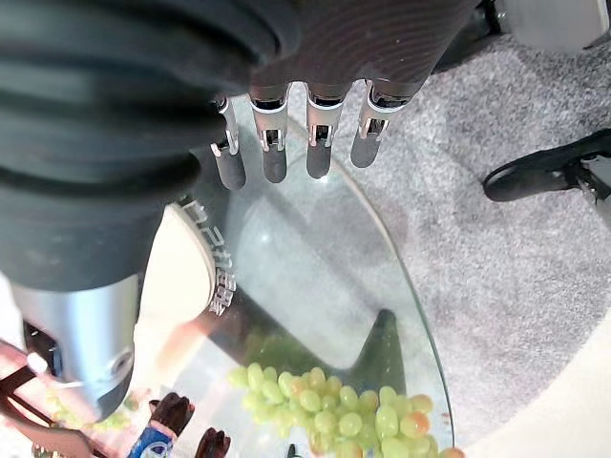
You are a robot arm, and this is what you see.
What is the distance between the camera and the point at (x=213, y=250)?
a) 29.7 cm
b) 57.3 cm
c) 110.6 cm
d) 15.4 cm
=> a
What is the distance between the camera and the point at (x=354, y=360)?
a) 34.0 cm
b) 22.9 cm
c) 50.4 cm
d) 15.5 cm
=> a
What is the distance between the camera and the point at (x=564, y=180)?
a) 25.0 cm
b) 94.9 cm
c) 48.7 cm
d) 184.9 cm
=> c
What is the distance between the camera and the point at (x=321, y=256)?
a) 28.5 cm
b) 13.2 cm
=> a
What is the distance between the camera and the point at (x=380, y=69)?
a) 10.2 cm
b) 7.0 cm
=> b
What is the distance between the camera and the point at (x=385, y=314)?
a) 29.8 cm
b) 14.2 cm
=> a
